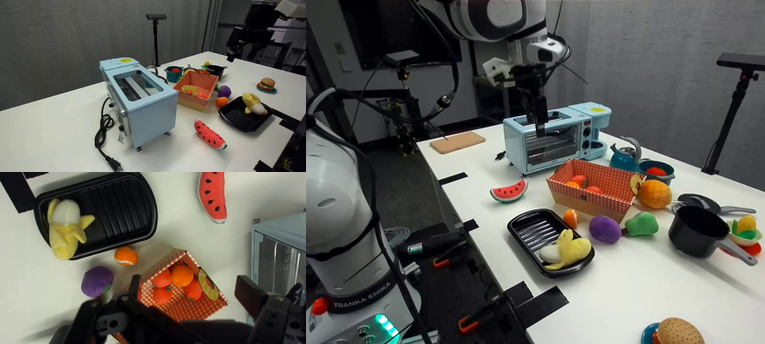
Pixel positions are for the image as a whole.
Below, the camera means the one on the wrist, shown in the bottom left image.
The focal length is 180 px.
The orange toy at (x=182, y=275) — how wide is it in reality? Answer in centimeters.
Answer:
5.7 cm.
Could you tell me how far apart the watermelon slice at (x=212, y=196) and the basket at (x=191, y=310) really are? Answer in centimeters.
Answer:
28.7 cm.
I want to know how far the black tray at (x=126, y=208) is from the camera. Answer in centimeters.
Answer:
39.9 cm.
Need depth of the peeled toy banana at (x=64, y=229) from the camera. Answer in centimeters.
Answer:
35.8 cm.
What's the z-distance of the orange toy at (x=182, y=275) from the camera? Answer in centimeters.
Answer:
43.0 cm.
